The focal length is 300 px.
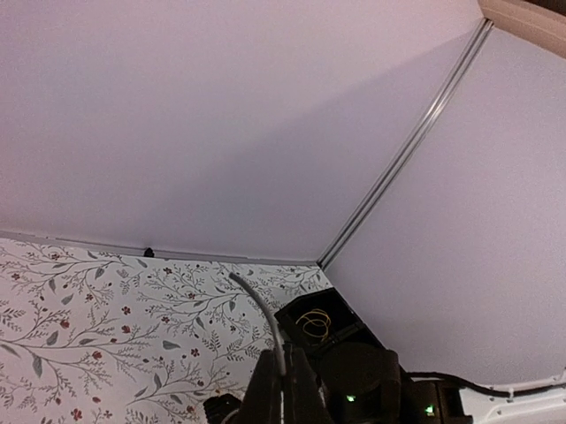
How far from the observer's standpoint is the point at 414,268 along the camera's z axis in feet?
2.487

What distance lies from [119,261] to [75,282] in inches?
4.42

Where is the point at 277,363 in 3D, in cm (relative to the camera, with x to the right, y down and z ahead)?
(-0.1, 4.7, 8.2)

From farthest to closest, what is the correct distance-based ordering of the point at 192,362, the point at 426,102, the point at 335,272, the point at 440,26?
1. the point at 335,272
2. the point at 426,102
3. the point at 440,26
4. the point at 192,362

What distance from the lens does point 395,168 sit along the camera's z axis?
0.831 meters

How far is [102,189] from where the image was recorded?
0.492m

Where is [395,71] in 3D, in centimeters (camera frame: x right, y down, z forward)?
(26.8, -32.0, 61.9)

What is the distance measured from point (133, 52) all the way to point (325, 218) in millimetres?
654

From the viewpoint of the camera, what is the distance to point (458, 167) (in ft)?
2.294

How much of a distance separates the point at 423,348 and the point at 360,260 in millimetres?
330

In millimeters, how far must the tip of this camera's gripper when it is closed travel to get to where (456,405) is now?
256

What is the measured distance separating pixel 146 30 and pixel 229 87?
0.176 meters

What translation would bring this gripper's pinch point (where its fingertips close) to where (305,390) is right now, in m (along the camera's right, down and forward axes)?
(0.006, -0.005, -0.026)

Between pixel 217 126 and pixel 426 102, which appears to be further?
pixel 426 102

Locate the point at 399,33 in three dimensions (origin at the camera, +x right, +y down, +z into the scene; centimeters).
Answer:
(26.0, -38.5, 55.1)

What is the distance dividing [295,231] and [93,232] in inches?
20.44

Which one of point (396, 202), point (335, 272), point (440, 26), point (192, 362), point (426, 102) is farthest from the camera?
point (335, 272)

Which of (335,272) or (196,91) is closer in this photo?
(196,91)

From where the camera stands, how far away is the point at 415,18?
21.31 inches

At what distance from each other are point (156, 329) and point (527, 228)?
2.667 feet

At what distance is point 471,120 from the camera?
677 mm

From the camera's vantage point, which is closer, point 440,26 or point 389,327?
point 440,26

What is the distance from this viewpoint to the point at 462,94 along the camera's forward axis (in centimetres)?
70.1

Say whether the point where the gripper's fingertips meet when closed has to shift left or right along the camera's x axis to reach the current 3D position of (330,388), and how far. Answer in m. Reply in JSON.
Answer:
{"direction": "right", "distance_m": 0.039}

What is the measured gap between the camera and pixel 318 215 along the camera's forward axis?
83.2cm

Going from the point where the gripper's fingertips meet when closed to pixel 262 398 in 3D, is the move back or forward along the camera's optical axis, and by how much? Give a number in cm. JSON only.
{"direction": "back", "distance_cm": 2.9}

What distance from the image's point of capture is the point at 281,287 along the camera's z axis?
0.753 m
